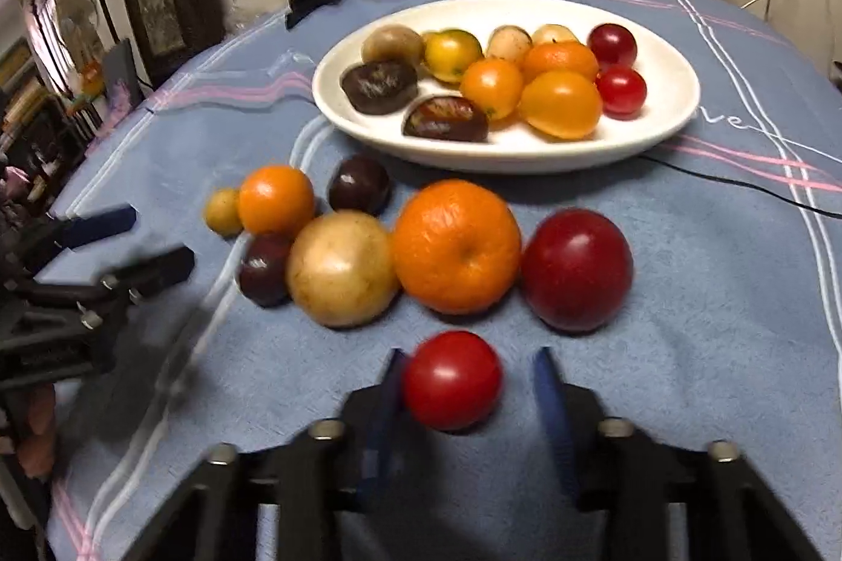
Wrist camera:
Q: The dark red plum at (576, 268): how wide?
[A] 56 millimetres
[B] 84 millimetres
[C] 38 millimetres
A: C
Q: The small red fruit at (451, 381): how wide?
[A] 43 millimetres
[B] 29 millimetres
A: B
Q: Please compare the tan round fruit at (342, 268) and the small red fruit at (451, 381) and say which is nearer to the camera.
[A] the small red fruit
[B] the tan round fruit
A: A
